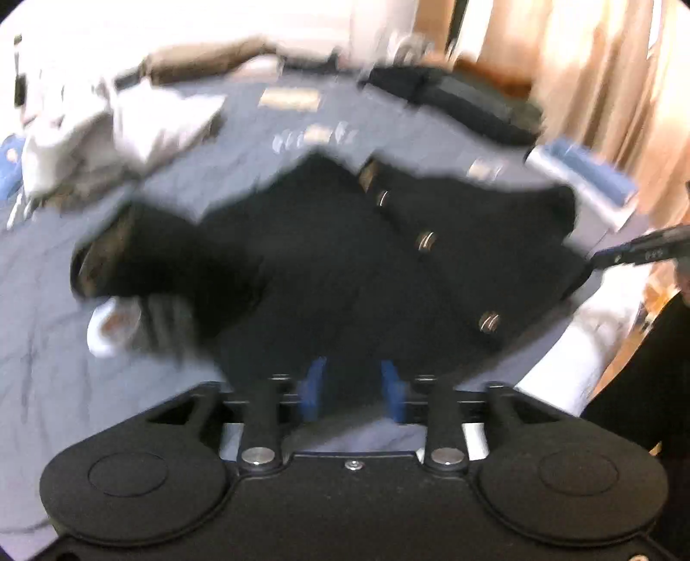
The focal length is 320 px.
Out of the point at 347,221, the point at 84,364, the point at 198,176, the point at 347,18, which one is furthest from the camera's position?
the point at 347,18

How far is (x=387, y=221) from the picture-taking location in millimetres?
371

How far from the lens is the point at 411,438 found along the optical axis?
0.23 meters

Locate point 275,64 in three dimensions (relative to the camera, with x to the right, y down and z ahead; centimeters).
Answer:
(-38.1, -106.6, 126.0)

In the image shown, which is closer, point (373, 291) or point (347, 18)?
point (373, 291)

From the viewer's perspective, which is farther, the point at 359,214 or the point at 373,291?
the point at 359,214

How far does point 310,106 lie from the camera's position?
84.6 centimetres

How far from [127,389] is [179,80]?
4.433 feet

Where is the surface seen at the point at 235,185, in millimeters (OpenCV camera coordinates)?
(-182, -153, 455)

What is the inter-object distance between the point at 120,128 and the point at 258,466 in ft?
1.70

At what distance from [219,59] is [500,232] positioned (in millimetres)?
1375

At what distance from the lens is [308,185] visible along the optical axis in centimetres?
39.1

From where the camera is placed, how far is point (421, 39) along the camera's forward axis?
60.77 inches

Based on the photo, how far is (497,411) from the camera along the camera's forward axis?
0.251ft

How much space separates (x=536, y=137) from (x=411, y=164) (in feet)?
1.62

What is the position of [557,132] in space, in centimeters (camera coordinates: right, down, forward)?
(104.5, -79.2, 130.0)

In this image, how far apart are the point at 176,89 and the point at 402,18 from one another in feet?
5.16

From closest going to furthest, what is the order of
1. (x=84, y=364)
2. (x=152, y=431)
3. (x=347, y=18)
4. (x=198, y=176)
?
(x=152, y=431)
(x=84, y=364)
(x=198, y=176)
(x=347, y=18)

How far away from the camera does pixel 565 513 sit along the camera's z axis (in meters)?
0.04

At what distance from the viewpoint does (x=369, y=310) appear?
0.29m

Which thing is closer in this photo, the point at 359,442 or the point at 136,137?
the point at 359,442

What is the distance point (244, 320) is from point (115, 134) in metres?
0.38

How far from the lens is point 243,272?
264 mm
